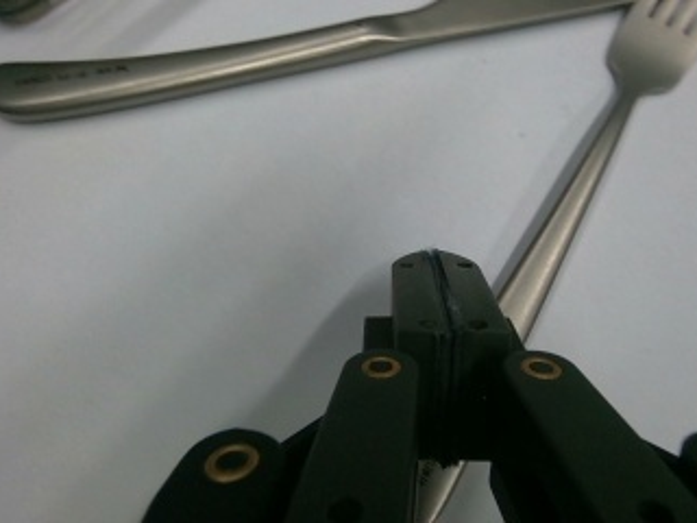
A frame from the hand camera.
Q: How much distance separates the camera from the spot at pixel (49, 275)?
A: 125 mm.
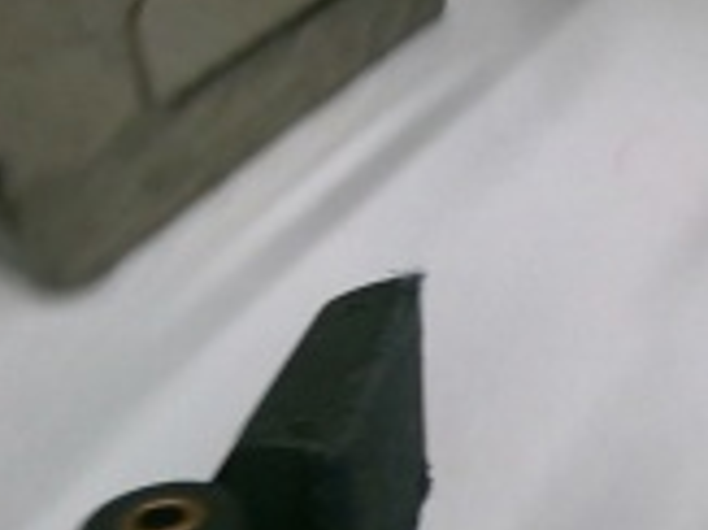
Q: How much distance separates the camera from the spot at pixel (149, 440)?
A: 200 mm.
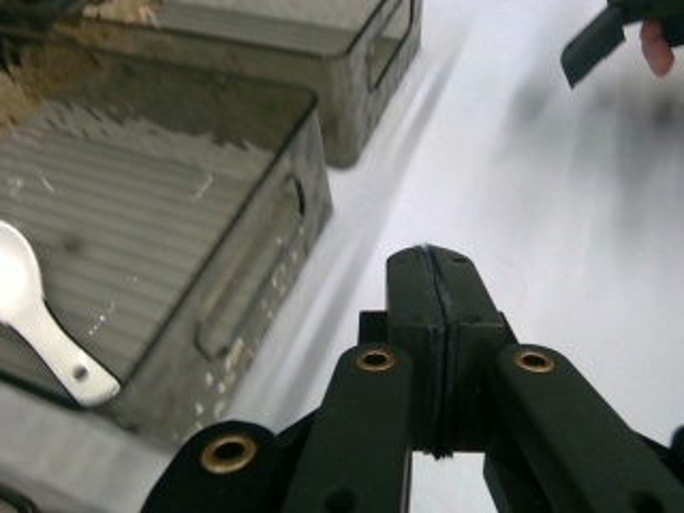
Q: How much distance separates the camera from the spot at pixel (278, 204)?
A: 213 mm.
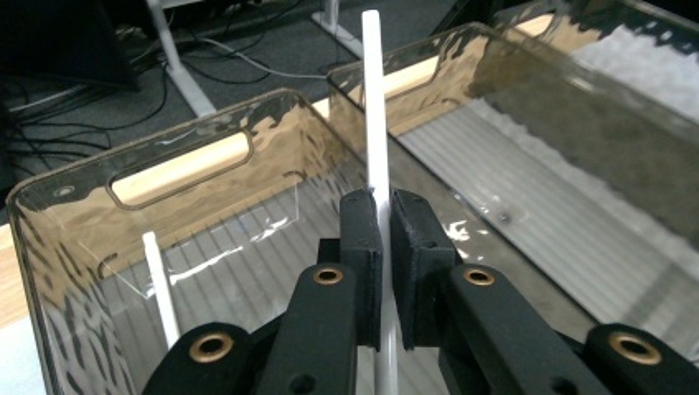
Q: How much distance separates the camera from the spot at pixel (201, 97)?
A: 1343 mm.
